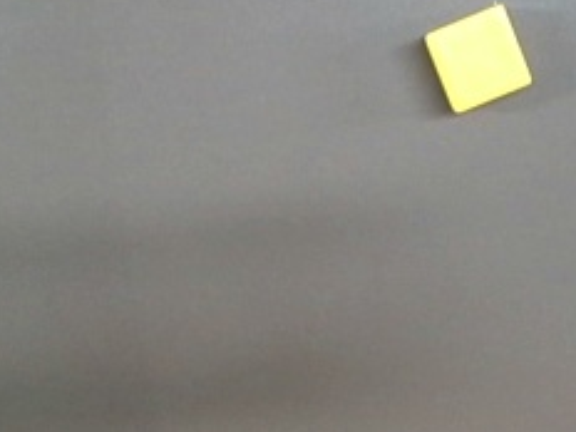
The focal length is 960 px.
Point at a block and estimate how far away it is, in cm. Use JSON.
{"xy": [477, 58], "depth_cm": 56.4}
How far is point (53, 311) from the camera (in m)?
0.640
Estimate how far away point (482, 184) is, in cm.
62.6
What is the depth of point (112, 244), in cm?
63.1
